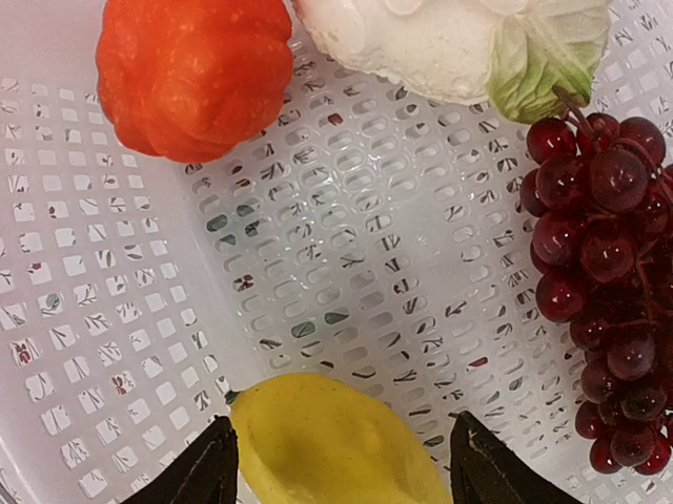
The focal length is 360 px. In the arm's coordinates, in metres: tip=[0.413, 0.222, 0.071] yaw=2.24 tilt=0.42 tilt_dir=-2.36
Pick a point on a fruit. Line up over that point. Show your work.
Fruit: pixel (195, 74)
Where the gripper would land: (347, 387)
Gap right in the image ≈ -0.039 m
Gap up in the image ≈ 0.104 m
Image right, in the arm's axes = (cos(yaw), sin(yaw)) = (cos(2.24), sin(2.24)) = (-0.620, 0.784)
Image up, in the arm's axes = (-sin(yaw), cos(yaw)) = (-0.784, -0.620)
Move = gap right * image right + gap up * image up = -0.039 * (-0.620, 0.784) + 0.104 * (-0.784, -0.620) = (-0.057, -0.095) m
New position = tip + move = (0.413, 0.222) + (-0.057, -0.095) = (0.356, 0.127) m
Length of the move = sqrt((-0.057)^2 + (-0.095)^2) = 0.111 m
Lined up to begin with (within 0.02 m)? 0.111 >= 0.02, so no
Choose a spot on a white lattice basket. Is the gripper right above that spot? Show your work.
White lattice basket: pixel (351, 247)
Where the gripper would land: (347, 387)
Gap right in the image ≈ 0.003 m
Gap up in the image ≈ 0.052 m
Image right, in the arm's axes = (cos(yaw), sin(yaw)) = (cos(2.24), sin(2.24)) = (-0.620, 0.784)
Image up, in the arm's axes = (-sin(yaw), cos(yaw)) = (-0.784, -0.620)
Move = gap right * image right + gap up * image up = 0.003 * (-0.620, 0.784) + 0.052 * (-0.784, -0.620) = (-0.043, -0.030) m
New position = tip + move = (0.413, 0.222) + (-0.043, -0.030) = (0.370, 0.192) m
Length of the move = sqrt((-0.043)^2 + (-0.030)^2) = 0.052 m
Lined up (within 0.02 m)? 0.052 >= 0.02, so no
